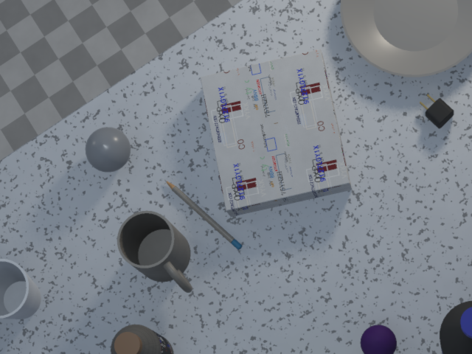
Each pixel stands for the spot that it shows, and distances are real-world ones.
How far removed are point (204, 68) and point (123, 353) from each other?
1.322ft

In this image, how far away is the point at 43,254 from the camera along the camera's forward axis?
5.937 feet

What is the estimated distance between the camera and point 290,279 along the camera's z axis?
1752 millimetres

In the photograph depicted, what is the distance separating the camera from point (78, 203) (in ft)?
5.964

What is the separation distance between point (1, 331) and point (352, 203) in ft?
1.527

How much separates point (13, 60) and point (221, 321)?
108.2 centimetres

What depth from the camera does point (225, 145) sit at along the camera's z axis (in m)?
1.765

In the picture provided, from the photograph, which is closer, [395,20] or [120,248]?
[120,248]

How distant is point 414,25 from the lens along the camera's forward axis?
1.797 m

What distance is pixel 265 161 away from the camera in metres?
1.752

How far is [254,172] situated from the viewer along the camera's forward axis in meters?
1.751

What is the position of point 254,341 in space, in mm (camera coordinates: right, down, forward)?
(22, 200, 1742)

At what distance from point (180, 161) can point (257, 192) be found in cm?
12.2

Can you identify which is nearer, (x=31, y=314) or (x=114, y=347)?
(x=114, y=347)

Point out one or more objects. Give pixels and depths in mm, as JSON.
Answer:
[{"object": "pen", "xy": [205, 216], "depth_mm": 1780}, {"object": "ball", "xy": [378, 341], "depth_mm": 1676}]

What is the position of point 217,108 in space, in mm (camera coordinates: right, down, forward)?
(-22, -84, 1777)

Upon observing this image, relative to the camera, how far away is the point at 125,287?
1783 millimetres
